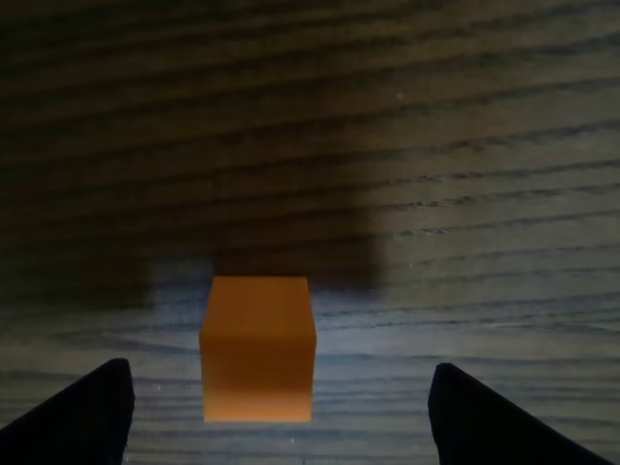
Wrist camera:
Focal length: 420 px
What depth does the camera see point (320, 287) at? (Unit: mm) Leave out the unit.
116
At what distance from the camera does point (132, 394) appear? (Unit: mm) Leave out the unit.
98
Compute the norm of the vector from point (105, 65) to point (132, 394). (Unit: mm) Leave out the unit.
77
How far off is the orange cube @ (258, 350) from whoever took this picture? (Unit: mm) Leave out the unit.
89
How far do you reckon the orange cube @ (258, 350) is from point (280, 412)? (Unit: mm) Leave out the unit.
17
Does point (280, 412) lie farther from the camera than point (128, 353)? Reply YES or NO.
NO
